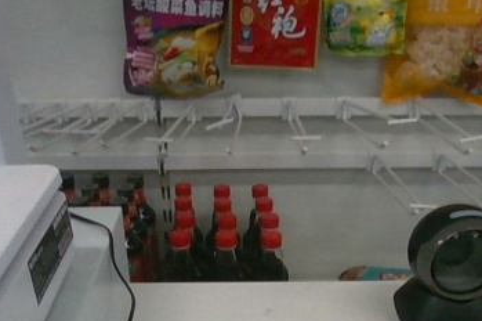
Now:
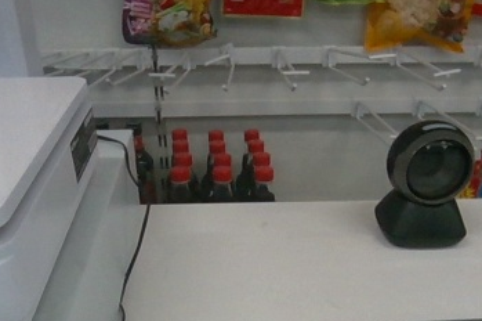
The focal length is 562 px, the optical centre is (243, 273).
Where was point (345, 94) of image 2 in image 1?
[361, 147]
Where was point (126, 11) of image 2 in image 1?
[128, 61]
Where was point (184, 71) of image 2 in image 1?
[189, 123]
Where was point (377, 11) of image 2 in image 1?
[396, 62]
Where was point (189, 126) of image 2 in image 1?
[194, 179]
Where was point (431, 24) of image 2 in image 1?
[454, 76]
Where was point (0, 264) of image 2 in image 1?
out of view
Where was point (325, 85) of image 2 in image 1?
[339, 137]
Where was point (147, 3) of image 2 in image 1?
[149, 53]
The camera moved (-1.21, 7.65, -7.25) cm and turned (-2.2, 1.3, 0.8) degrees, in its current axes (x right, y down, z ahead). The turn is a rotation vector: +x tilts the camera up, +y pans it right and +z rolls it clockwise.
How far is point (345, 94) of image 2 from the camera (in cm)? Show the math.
Same point in image 1: (361, 147)
Lens distortion: small
Corrected for the turn = (361, 147) rotated by (2.2, -1.3, -0.8) degrees = (347, 123)
Disparity in y = 123 - 94 = 29 px
Pixels from centre = 123 - 273 = -150 px
Depth = (focal length * move down - pixels from centre * move ahead) / disparity = (562 * 7.65 - (-150) * (-7.25)) / 29 = (4299.3 - 1087.5) / 29 = 3211.8 / 29 = 110.8 cm
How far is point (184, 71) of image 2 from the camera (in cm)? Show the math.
Same point in image 1: (189, 123)
Lens distortion: small
Corrected for the turn = (189, 123) rotated by (2.2, -1.3, -0.8) degrees = (173, 100)
Disparity in y = 100 - 71 = 29 px
Pixels from centre = 100 - 273 = -173 px
Depth = (focal length * move down - pixels from centre * move ahead) / disparity = (562 * 7.65 - (-173) * (-7.25)) / 29 = (4299.3 - 1254.25) / 29 = 3045.05 / 29 = 105.0 cm
